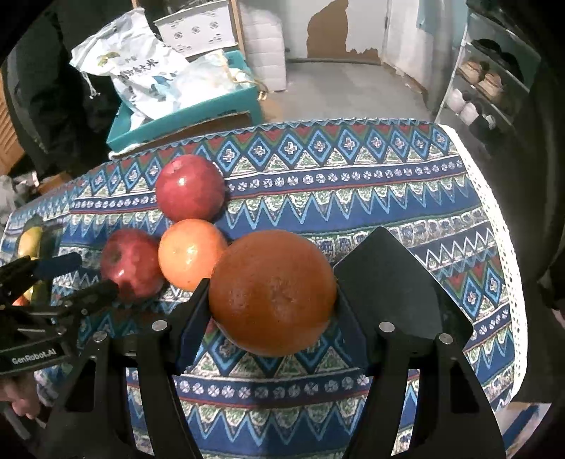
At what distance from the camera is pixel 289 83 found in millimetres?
1012

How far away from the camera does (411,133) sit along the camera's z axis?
9.09 inches

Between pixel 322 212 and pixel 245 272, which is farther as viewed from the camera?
pixel 322 212

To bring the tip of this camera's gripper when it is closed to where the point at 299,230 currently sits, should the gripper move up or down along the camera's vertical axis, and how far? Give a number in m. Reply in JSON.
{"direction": "up", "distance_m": 0.035}

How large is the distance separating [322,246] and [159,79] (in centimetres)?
49.9

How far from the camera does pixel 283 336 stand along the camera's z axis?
8.6cm

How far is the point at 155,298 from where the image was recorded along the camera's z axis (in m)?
0.190

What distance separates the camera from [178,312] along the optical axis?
0.080 metres

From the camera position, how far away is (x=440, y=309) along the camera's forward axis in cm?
14.9

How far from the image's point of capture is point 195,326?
7.9 centimetres

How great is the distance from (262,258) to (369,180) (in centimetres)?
18.6

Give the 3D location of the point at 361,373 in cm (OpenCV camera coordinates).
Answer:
(7.4, 12.2, 14.3)

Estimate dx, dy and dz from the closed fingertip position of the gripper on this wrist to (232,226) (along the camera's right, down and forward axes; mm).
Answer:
(-42, -38, 90)

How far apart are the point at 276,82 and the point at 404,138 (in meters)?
0.925

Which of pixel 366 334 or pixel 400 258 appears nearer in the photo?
pixel 366 334

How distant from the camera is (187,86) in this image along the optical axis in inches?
14.57

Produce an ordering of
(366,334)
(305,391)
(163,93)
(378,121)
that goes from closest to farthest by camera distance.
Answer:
1. (366,334)
2. (305,391)
3. (378,121)
4. (163,93)

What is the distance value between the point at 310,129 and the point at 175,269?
0.697ft

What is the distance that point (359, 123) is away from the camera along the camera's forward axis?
0.789ft

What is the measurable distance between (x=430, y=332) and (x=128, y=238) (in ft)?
0.927

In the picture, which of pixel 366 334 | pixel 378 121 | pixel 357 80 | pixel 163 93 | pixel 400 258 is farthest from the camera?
pixel 357 80

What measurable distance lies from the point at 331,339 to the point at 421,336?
0.276 feet

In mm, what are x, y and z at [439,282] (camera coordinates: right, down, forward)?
(165, 53, 164)

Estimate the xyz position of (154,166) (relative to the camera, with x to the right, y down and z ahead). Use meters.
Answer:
(-0.157, -0.083, 0.250)

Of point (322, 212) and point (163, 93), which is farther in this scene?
point (163, 93)

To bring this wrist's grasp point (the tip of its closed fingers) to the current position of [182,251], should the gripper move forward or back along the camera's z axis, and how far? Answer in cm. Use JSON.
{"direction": "forward", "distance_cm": 2.9}

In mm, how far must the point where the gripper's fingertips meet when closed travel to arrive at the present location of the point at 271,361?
80
